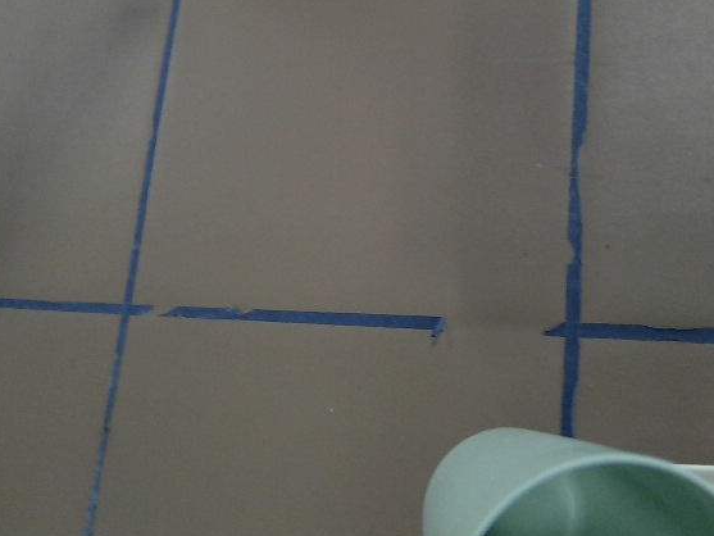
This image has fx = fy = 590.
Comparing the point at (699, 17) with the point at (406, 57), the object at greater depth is the point at (406, 57).
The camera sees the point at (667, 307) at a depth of 37.1 centimetres.
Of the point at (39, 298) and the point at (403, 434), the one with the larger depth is the point at (39, 298).
